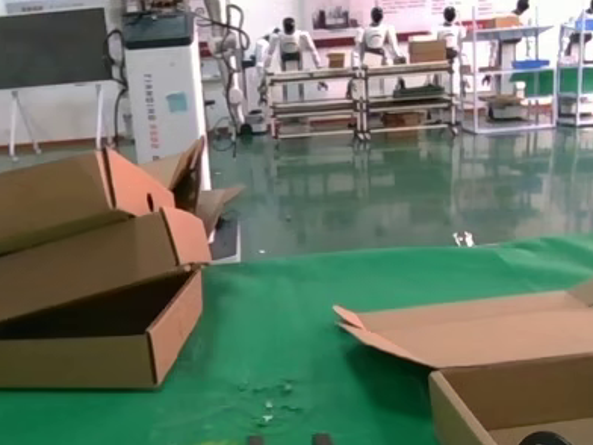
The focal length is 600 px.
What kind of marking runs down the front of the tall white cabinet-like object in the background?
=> Vertical lettering
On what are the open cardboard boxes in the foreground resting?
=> The open cardboard boxes are resting on a green surface.
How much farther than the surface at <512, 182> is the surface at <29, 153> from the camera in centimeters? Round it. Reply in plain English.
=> Behind the surface at <512, 182>, at a greater camera distance, sits the surface at <29, 153>, by 211 centimetres.
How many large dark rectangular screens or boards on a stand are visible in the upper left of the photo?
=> One
